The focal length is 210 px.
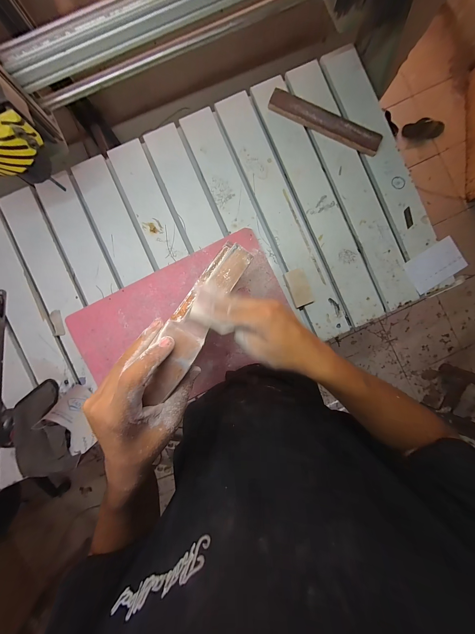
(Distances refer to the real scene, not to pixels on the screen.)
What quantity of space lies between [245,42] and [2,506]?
237.1 centimetres

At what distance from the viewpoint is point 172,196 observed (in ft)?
1.868

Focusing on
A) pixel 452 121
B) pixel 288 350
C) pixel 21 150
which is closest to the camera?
pixel 288 350

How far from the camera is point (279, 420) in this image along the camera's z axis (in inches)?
12.74

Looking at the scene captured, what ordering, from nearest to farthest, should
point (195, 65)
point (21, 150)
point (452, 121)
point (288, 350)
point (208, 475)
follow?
point (288, 350), point (208, 475), point (21, 150), point (195, 65), point (452, 121)

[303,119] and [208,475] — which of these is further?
[303,119]

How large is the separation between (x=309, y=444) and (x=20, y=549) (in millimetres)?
1890

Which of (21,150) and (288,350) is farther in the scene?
(21,150)

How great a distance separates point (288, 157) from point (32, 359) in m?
0.860

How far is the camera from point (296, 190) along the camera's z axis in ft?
1.891

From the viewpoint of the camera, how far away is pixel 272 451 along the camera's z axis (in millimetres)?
274

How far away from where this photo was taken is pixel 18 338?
56.4 centimetres

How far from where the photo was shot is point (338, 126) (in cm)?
55.0

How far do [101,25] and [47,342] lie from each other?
649 mm

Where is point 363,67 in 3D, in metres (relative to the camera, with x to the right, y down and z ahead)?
(0.321, -0.632, 0.545)

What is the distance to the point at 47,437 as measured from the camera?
1.777ft

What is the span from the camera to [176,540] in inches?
8.45

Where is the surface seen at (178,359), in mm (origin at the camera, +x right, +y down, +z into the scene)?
(-57, 41, 205)

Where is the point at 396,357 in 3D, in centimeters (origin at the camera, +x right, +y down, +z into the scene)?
(100.1, 25.5, 135.3)

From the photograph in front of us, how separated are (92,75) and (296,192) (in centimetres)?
48.2

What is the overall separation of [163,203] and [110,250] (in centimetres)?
18.7

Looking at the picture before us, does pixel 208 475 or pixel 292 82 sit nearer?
pixel 208 475

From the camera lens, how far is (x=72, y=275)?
1.873 feet
